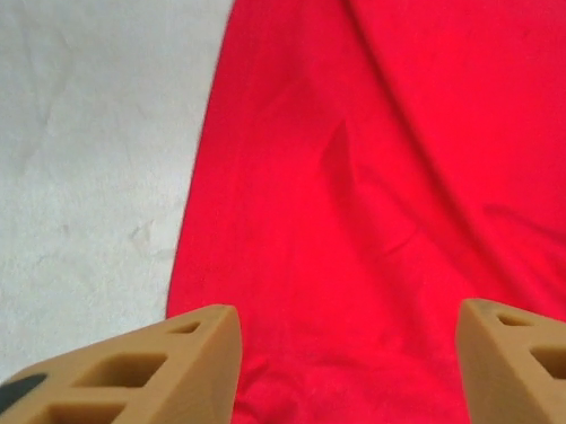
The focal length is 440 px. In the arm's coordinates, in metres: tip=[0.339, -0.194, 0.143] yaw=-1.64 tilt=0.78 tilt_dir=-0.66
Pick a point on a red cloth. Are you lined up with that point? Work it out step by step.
Red cloth: pixel (456, 113)
Where the gripper would land if it went straight down: (214, 275)
Error right in the image ≈ 0.138 m
Error up in the image ≈ 0.093 m
Image right, in the arm's axes = (cos(yaw), sin(yaw)) = (cos(-1.64), sin(-1.64)) = (-0.069, -0.998)
Image up, in the arm's axes = (-sin(yaw), cos(yaw)) = (0.998, -0.069)
Move = error right * image right + error up * image up = 0.138 * (-0.069, -0.998) + 0.093 * (0.998, -0.069) = (0.083, -0.144) m
Goal = tip + move = (0.339, -0.194) + (0.083, -0.144) = (0.422, -0.338) m
Length of the move = sqrt(0.083^2 + (-0.144)^2) = 0.166 m
Lined up (within 0.02 m)? 0.166 >= 0.02, so no
